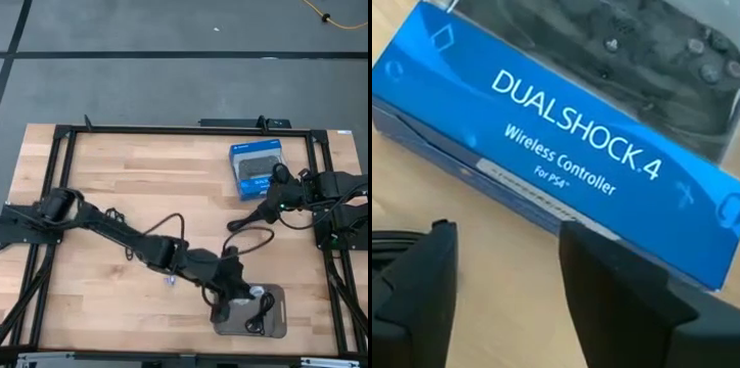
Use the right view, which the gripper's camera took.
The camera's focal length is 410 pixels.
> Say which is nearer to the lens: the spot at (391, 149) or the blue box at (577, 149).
The closer one is the blue box at (577, 149).
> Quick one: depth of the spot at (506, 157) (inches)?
That's 6.7 in.
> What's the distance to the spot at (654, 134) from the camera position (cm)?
Estimated at 18.8 cm.
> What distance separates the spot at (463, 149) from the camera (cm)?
Somewhere near 17.1 cm.
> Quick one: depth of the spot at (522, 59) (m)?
0.176 m or so.
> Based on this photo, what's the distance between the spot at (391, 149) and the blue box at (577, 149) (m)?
Roughly 0.104 m in a straight line.
